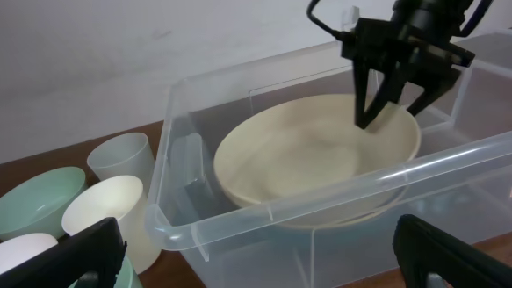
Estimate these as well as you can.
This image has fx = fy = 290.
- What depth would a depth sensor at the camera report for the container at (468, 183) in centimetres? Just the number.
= 20.2
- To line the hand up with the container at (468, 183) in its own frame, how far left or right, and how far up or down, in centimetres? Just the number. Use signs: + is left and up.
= (-14.8, -5.1)
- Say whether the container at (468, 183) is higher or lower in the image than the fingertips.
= higher
